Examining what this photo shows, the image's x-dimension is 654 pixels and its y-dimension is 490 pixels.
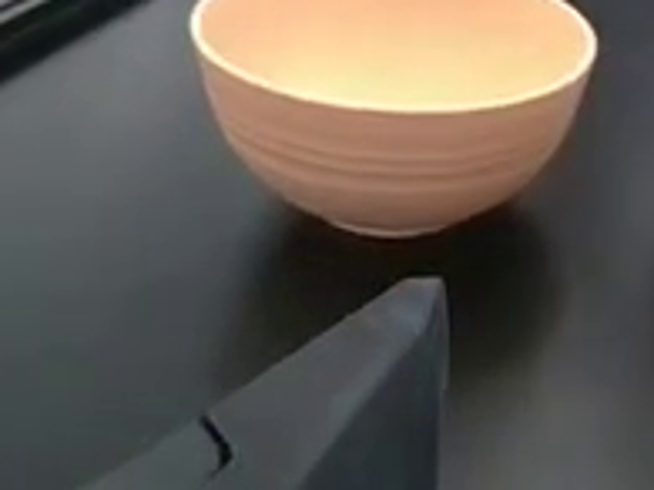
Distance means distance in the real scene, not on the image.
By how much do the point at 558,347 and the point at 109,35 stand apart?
0.322 metres

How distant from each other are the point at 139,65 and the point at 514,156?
0.246 m

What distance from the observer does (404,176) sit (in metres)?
0.367

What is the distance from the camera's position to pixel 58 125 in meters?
0.507

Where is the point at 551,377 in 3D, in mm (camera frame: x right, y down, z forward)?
(74, 44, 357)

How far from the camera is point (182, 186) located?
1.518ft

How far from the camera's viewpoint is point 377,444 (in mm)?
83

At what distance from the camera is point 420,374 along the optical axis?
3.66 inches

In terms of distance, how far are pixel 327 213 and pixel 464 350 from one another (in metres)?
0.071

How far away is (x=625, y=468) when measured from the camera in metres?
0.323

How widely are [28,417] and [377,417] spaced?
286 millimetres

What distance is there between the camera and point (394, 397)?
86 millimetres

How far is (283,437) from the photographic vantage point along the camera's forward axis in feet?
0.246

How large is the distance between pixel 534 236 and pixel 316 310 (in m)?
0.095

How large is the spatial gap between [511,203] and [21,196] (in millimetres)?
190

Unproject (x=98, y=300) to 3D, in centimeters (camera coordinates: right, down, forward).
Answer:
(-7.4, 1.8, 40.1)

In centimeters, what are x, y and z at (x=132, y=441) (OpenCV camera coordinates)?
(-5.3, 5.6, 34.2)

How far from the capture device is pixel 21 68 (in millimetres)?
553
